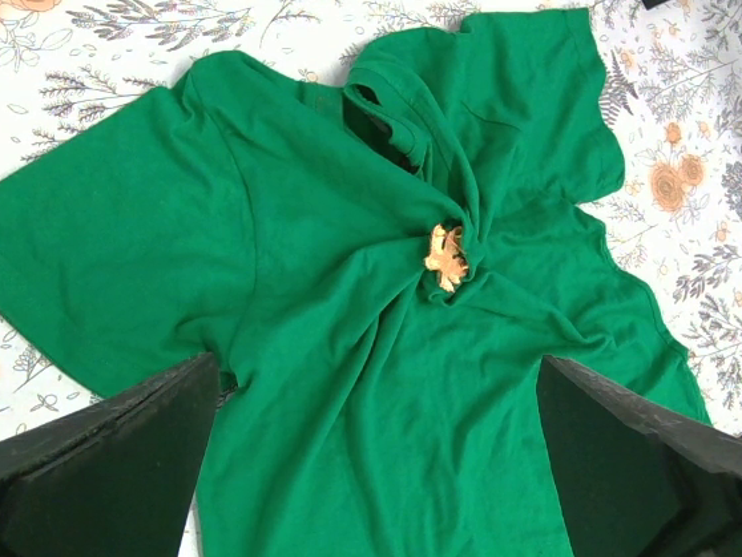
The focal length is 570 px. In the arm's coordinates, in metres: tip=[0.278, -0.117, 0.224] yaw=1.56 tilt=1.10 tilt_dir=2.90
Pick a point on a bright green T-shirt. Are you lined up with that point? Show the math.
Bright green T-shirt: at (214, 229)
Going straight down, the gripper lands at: (244, 386)
Gap right in the picture ~ -0.018 m
Gap up in the picture ~ 0.093 m
Picture right, in the arm's axes = (cos(yaw), sin(yaw)) = (cos(1.56), sin(1.56)) = (0.011, 1.000)
Picture up, in the arm's axes = (-sin(yaw), cos(yaw)) = (-1.000, 0.011)
Move = gap right * picture right + gap up * picture up = -0.018 * (0.011, 1.000) + 0.093 * (-1.000, 0.011) = (-0.093, -0.017) m
New position = tip + move = (0.278, -0.117) + (-0.093, -0.017) = (0.185, -0.134) m
Distance to move = sqrt((-0.093)**2 + (-0.017)**2) = 0.095 m
Lined up (within 0.02 m)? 0.095 >= 0.02, so no
